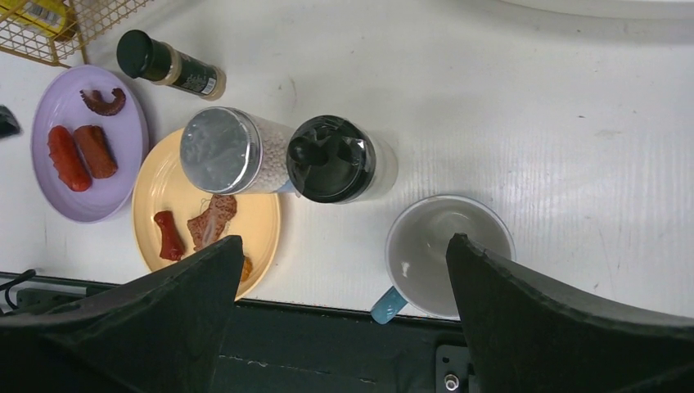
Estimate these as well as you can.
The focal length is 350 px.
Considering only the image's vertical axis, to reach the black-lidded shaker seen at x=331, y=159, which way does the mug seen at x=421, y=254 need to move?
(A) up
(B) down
A

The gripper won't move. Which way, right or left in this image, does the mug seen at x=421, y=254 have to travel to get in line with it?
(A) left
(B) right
A

